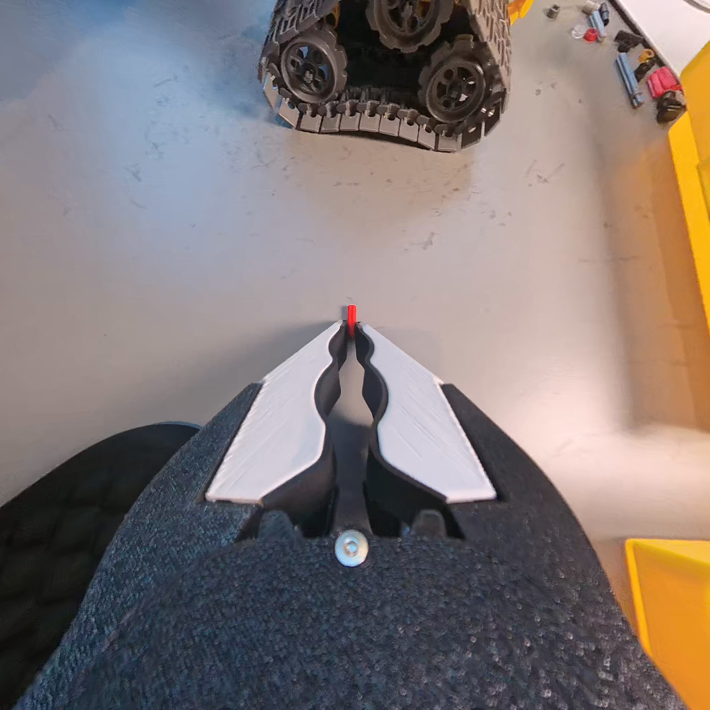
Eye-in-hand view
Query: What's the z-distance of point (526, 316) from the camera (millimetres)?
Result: Looks like 159 mm.
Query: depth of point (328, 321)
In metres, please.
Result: Depth: 0.156 m.
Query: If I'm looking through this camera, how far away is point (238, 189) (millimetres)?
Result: Estimated at 173 mm.
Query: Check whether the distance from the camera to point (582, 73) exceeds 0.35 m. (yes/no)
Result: no
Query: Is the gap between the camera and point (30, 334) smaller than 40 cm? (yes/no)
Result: yes
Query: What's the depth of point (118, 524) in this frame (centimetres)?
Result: I'd say 11.4 cm.
